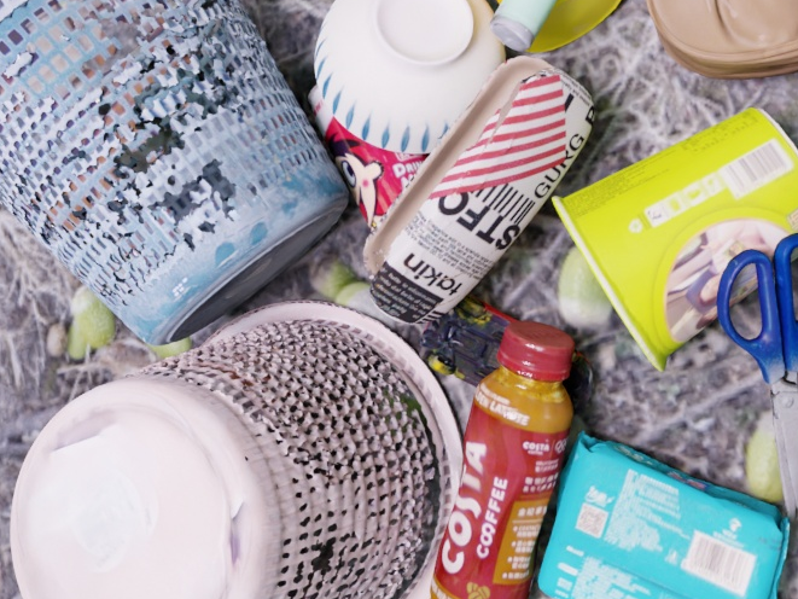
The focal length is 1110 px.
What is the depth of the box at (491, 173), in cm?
61.8
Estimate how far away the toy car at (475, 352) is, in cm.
66.4
